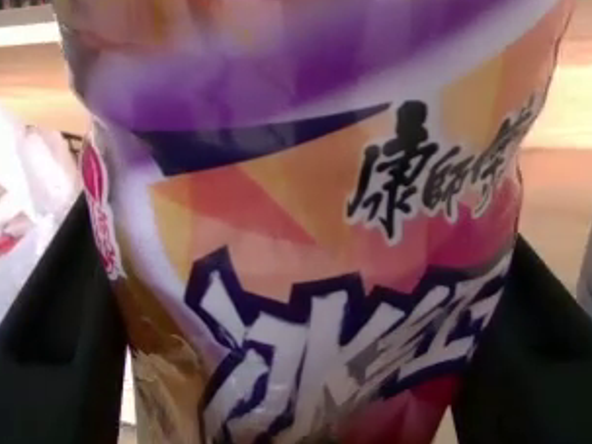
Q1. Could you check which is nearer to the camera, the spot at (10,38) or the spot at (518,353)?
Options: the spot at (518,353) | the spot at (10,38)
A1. the spot at (518,353)

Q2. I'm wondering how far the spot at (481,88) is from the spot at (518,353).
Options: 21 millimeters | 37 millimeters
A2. 37 millimeters

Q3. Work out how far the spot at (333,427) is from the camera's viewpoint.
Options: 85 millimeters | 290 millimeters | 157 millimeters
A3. 85 millimeters

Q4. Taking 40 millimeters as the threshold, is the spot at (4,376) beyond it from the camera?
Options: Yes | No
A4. Yes

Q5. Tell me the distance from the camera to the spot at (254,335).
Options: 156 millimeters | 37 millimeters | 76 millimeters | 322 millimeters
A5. 76 millimeters

